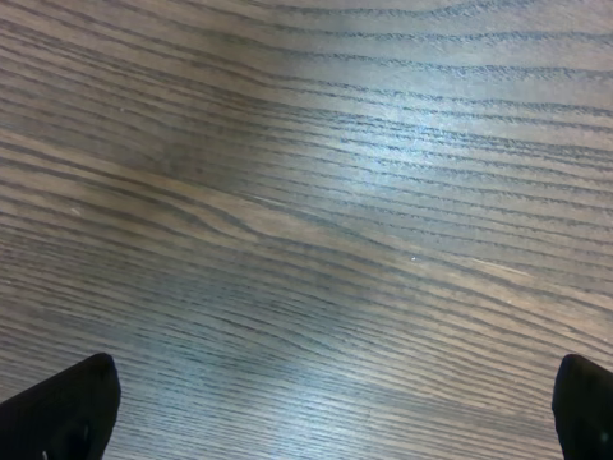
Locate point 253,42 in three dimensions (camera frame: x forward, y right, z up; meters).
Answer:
(0.165, -0.021, 0.074)

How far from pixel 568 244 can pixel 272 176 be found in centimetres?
14.1

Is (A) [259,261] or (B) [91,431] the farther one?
(A) [259,261]

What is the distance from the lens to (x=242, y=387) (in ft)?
0.648

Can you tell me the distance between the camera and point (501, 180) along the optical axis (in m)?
0.179

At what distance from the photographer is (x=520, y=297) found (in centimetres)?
19.1

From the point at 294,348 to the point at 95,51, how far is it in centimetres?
14.9

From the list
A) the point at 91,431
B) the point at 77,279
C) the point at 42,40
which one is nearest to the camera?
the point at 91,431

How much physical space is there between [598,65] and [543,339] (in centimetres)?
12.8

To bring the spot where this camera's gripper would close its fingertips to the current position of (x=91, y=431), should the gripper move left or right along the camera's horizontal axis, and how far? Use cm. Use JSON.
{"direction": "left", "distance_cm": 5.1}

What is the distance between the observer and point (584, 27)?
0.166 m

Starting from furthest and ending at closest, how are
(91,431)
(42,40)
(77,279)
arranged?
1. (77,279)
2. (42,40)
3. (91,431)

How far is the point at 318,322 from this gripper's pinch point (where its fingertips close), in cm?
9.7

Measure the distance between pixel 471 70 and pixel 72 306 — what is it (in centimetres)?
19.9

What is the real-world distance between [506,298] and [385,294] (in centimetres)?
5.9

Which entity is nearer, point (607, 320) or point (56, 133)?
point (56, 133)

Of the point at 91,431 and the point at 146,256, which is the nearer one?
the point at 91,431

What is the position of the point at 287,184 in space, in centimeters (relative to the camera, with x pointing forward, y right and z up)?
(17.8, -0.8, 1.9)

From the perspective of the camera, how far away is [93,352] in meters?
0.192

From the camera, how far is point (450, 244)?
7.28 inches

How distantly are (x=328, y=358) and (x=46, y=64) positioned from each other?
0.170 meters

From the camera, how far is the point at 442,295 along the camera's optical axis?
0.190 meters

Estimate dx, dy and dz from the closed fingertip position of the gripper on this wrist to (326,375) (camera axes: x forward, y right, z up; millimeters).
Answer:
(102, 5, -35)

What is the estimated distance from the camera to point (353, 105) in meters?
0.171

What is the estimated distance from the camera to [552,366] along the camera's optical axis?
0.200 metres

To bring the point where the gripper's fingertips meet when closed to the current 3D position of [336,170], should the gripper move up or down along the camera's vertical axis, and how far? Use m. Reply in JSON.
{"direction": "up", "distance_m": 0.059}

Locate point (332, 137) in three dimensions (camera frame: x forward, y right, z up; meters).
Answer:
(0.174, 0.011, 0.039)
